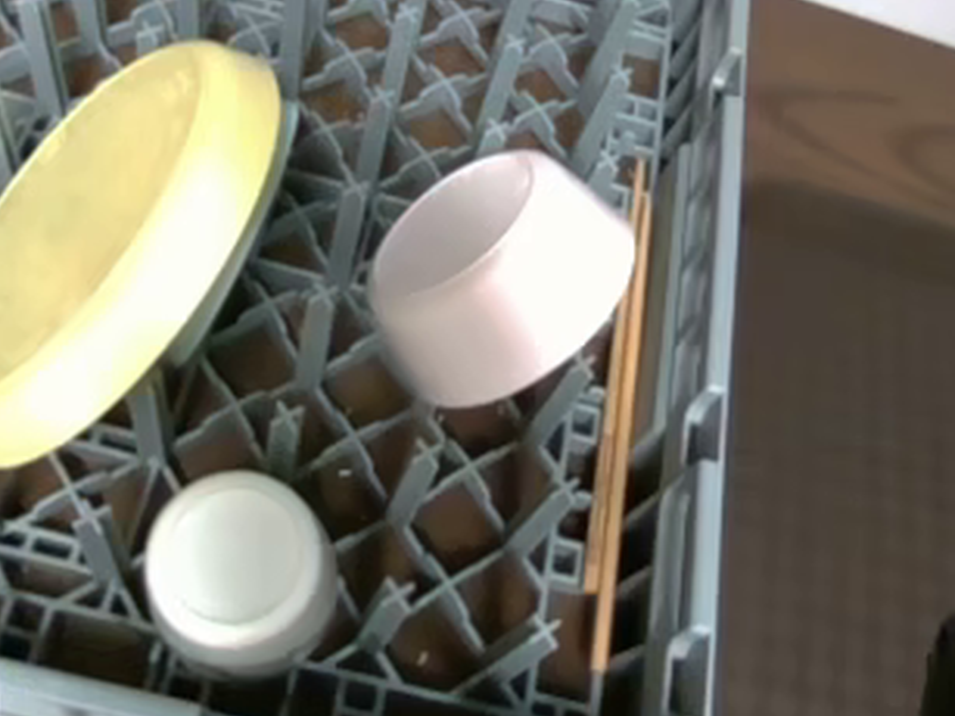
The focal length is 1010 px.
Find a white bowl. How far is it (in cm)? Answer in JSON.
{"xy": [508, 250], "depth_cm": 38.3}
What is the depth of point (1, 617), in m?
0.39
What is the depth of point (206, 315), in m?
0.35
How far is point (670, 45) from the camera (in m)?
0.60
